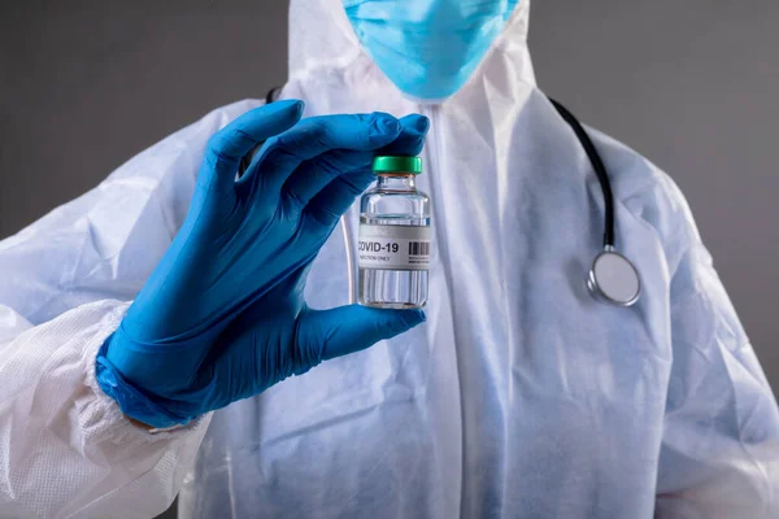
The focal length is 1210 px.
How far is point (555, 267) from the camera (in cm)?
67.1
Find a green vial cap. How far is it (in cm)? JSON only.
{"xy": [397, 164], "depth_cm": 52.4}
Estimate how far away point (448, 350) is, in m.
0.638
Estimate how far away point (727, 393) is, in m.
0.669
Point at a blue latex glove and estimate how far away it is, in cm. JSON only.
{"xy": [252, 267], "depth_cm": 55.5}
